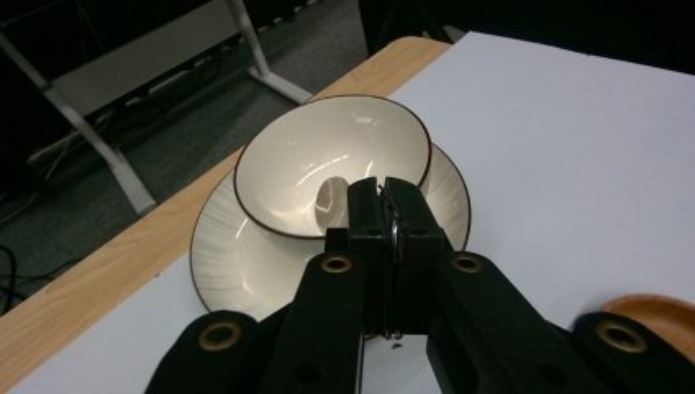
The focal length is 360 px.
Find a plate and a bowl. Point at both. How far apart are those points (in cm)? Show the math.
Plate: pixel (249, 260), depth ≈ 23.9 cm
Bowl: pixel (351, 137), depth ≈ 24.0 cm
Difference in the image plane ≈ 10.8 cm
Depth difference = 24.0 − 23.9 = 0.1 cm
Straight-line distance = √(difference in the image plane² + depth difference²) = √(10.8² + 0.1²) = 10.8 cm
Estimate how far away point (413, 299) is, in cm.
8.3
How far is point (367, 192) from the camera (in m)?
0.108
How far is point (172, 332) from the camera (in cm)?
22.8
